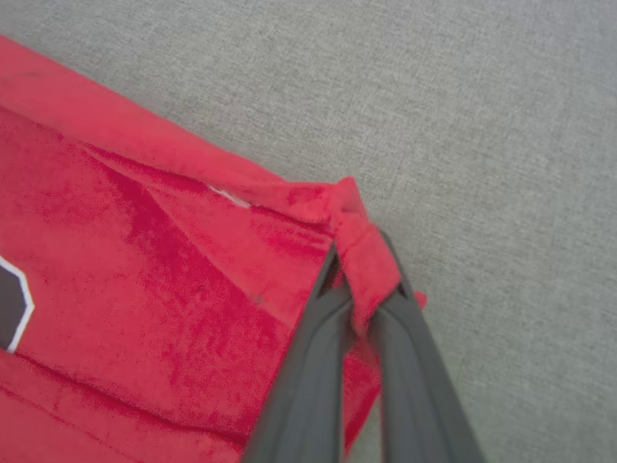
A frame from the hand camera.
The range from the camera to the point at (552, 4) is 0.197 metres.
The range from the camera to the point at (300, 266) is 0.151 metres.
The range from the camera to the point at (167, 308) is 0.158 metres.
